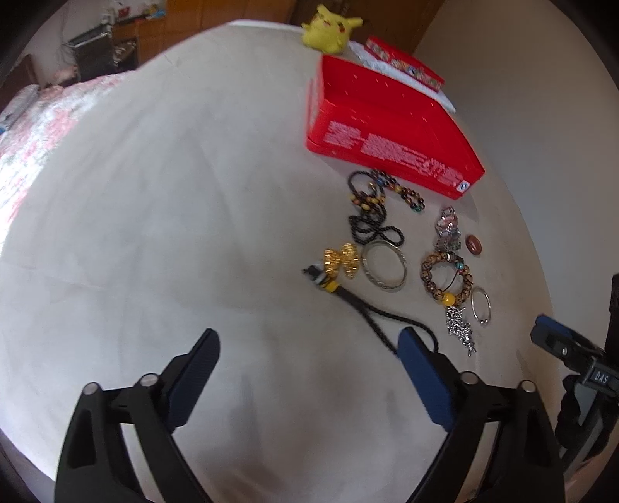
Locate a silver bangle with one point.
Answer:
(384, 265)

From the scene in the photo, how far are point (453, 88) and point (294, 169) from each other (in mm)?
1912

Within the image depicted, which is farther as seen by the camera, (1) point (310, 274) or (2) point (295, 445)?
(1) point (310, 274)

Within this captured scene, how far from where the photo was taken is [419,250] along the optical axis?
23.8cm

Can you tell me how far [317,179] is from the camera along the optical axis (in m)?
0.237

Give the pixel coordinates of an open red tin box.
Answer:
[387, 120]

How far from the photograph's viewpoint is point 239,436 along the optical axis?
0.406 ft

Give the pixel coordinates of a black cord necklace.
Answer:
(371, 313)

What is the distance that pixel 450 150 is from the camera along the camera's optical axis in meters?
0.326

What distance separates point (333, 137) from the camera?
0.233 meters

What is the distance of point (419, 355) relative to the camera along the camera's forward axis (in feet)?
0.281

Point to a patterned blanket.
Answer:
[35, 128]

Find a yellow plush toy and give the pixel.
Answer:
(329, 27)

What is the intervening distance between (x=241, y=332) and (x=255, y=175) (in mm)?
147

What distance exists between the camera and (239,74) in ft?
1.003

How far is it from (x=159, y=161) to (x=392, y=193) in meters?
0.267

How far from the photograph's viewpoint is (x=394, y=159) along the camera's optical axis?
0.254m

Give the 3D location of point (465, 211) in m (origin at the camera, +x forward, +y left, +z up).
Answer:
(0.305, -0.242, 0.081)

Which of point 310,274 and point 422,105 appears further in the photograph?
point 422,105

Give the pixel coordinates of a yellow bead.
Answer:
[448, 299]

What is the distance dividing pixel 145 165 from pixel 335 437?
302 millimetres

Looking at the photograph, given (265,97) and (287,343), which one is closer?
(287,343)

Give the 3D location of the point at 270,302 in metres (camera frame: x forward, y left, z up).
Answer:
(0.171, 0.029, -0.029)
